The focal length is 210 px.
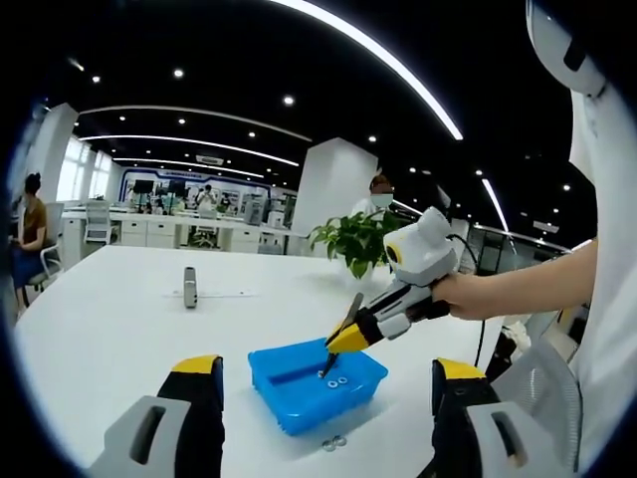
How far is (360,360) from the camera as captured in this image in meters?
0.300

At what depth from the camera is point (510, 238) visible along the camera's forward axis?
12.195 feet

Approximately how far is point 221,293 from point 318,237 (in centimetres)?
42.6

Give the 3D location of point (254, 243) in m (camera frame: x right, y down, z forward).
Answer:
(-1.016, -0.179, 2.686)

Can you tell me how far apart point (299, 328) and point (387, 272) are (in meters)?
0.996

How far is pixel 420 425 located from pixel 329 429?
129mm

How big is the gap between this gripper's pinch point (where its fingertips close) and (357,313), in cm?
13.8

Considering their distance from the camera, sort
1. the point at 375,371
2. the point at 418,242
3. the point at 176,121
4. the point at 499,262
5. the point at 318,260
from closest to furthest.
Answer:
the point at 418,242 → the point at 375,371 → the point at 318,260 → the point at 176,121 → the point at 499,262

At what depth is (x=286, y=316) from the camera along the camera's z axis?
49.2cm

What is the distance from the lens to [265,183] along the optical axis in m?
5.117

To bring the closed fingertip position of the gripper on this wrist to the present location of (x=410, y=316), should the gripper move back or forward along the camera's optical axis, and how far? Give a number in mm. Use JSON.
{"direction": "forward", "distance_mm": 92}

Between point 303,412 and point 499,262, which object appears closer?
point 303,412

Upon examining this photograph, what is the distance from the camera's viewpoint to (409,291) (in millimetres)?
226

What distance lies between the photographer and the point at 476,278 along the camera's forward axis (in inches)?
7.69

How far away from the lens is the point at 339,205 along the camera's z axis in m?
3.142

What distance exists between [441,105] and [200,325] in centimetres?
225.1

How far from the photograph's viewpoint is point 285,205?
4.966 meters

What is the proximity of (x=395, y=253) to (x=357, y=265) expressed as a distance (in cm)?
52.6

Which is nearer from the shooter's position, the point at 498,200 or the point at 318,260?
the point at 318,260

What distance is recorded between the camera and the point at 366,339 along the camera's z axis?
8.31 inches

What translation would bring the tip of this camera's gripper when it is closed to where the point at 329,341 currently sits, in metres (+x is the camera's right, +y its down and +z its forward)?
(-0.004, 0.044, 0.126)

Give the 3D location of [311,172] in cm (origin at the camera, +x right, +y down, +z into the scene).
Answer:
(-33.1, -146.5, 344.7)

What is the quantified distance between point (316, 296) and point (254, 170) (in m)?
5.229

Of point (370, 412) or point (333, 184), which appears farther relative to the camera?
point (333, 184)

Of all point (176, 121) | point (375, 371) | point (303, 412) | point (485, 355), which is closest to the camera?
point (303, 412)

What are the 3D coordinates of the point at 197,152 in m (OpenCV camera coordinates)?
(-3.444, -2.703, 4.166)

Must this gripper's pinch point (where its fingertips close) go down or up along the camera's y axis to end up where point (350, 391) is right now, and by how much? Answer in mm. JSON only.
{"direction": "down", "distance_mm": 103}
